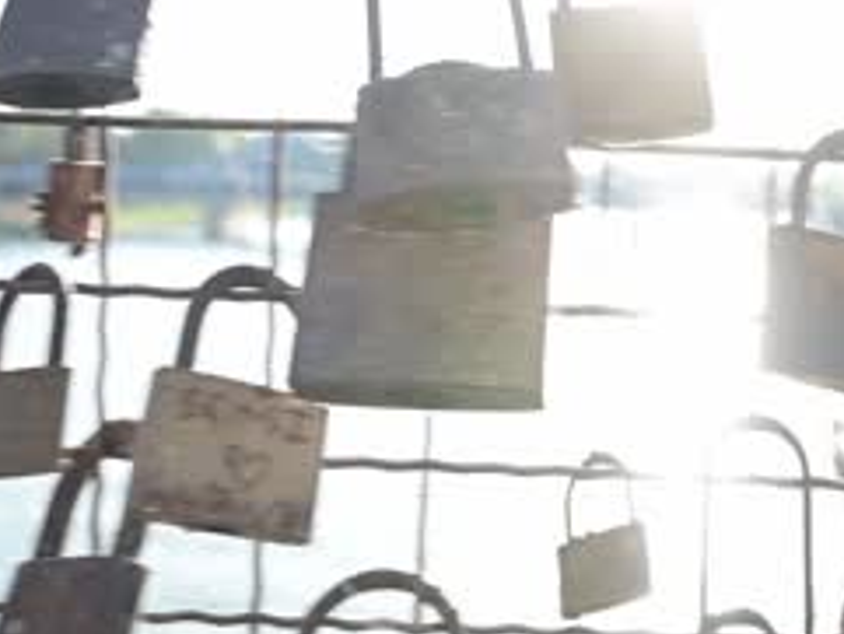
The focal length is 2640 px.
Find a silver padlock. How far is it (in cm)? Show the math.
Position in the image: (229, 439)
Opposite edges: (211, 278), (239, 534)
Size in the image = √((239 - 211)² + (534 - 278)²) = 258 px
Real size ≈ 6.2 cm
Distance = focal length · real size / size in the image = 2640 · 6.2 / 258 = 63.4 cm
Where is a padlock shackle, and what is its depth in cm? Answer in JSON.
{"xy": [803, 495], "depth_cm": 68.8}
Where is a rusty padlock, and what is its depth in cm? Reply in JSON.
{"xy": [457, 124], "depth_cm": 60.1}
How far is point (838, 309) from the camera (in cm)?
63.6
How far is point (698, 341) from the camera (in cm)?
71.4
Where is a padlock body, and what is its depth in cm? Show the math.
Position in the image: (422, 317)
Opposite edges: (299, 313), (541, 317)
Size in the image = √((541 - 299)² + (317 - 313)²) = 242 px
Real size ≈ 5.7 cm
Distance = focal length · real size / size in the image = 2640 · 5.7 / 242 = 62.2 cm
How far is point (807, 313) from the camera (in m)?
0.636
